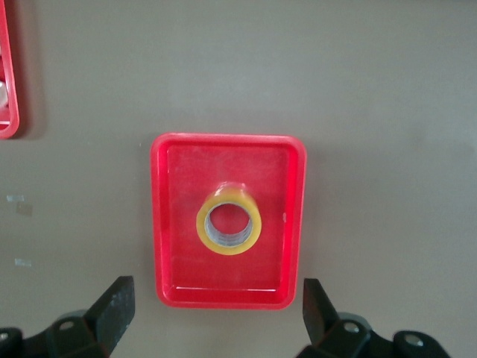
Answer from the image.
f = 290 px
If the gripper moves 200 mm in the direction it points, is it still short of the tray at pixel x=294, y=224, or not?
yes
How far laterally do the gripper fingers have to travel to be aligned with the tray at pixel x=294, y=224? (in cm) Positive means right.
11.2
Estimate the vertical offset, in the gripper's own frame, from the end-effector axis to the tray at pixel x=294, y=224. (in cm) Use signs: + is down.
6.2
